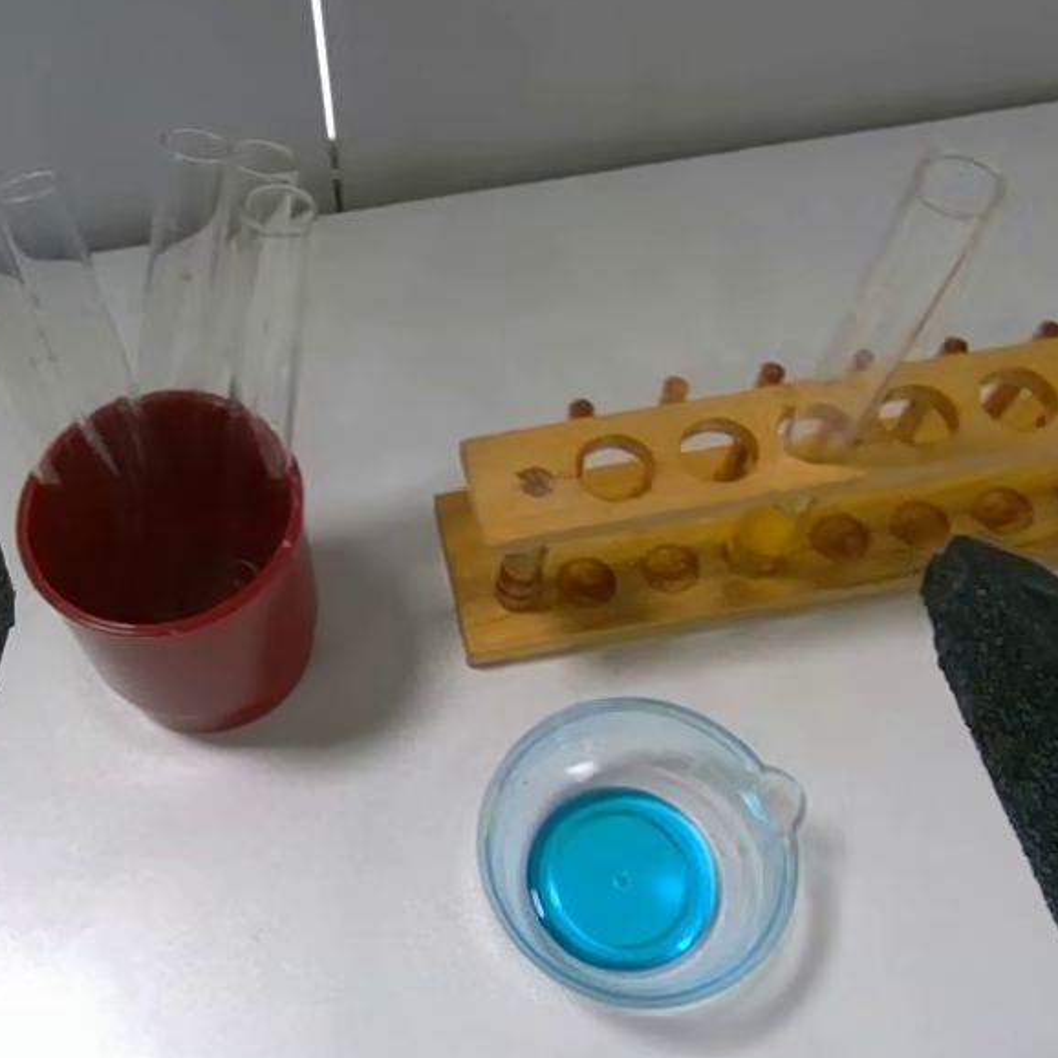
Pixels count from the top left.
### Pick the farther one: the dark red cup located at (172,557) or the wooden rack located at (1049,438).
The dark red cup

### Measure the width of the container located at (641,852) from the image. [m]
0.098 m

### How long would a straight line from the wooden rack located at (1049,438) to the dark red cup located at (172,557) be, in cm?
26.8 cm

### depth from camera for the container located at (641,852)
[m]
0.372 m

